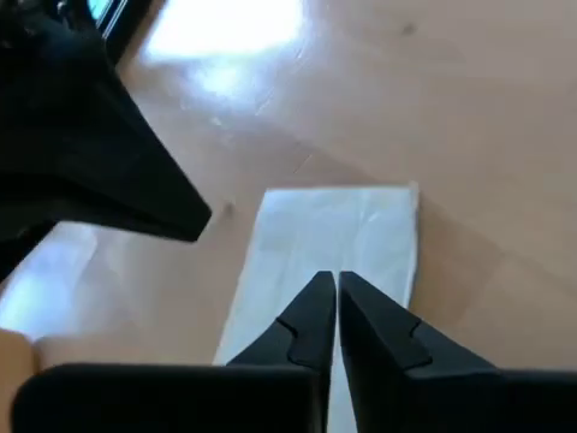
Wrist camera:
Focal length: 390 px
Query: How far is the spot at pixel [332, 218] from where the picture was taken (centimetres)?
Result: Close to 16.1 cm.
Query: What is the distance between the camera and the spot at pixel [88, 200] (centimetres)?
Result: It's roughly 15.2 cm from the lens.
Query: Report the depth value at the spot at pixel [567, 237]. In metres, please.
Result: It's 0.104 m away.
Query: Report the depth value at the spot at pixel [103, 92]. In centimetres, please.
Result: About 13.4 cm.
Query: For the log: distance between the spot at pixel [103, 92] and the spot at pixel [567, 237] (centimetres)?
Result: 15.1 cm
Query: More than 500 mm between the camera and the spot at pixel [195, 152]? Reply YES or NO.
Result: NO
